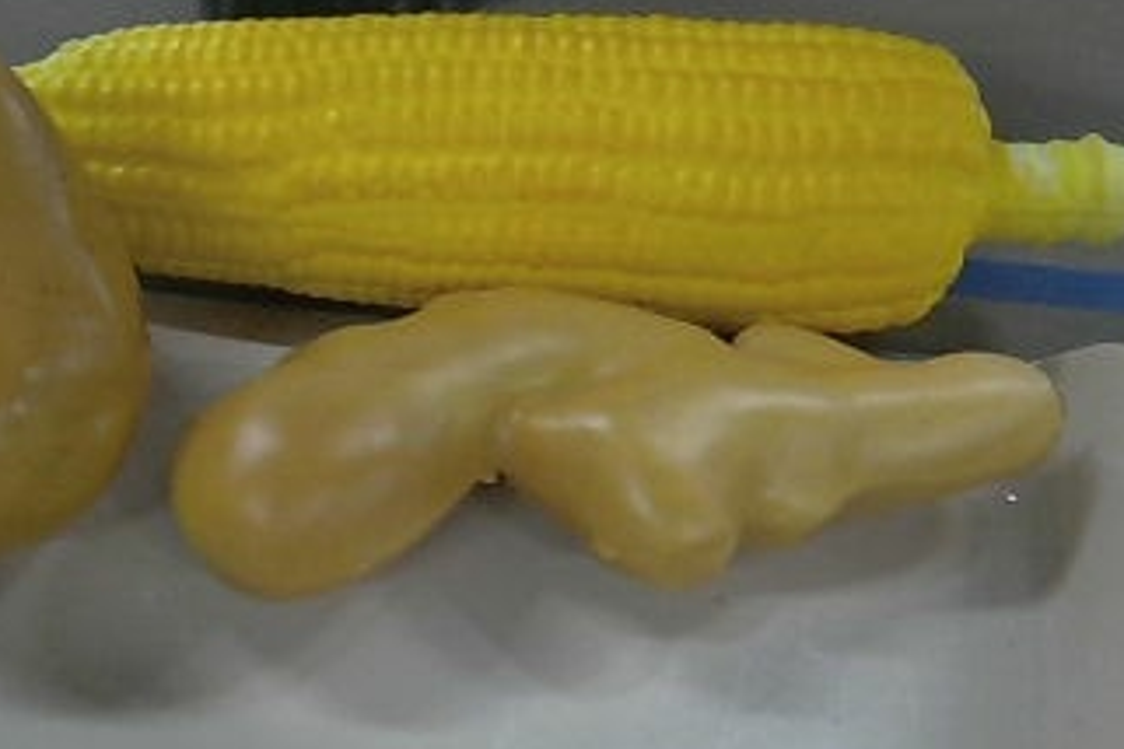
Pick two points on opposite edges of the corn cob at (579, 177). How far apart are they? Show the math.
Real size: about 4.5 cm
Edges: (572, 289), (590, 17)
Apparent size = sqrt((590 - 572)^2 + (289 - 17)^2) = 273 px
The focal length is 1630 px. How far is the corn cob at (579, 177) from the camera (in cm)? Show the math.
Distance from the camera = focal length * real size / apparent size = 1630 * 4.5 / 273 = 26.9 cm
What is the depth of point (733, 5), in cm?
34.3
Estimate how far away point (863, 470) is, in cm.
24.2
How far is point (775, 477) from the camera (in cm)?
23.9
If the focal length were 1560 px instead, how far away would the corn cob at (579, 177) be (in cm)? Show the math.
Distance from the camera = focal length * real size / apparent size = 1560 * 4.5 / 273 = 25.7 cm
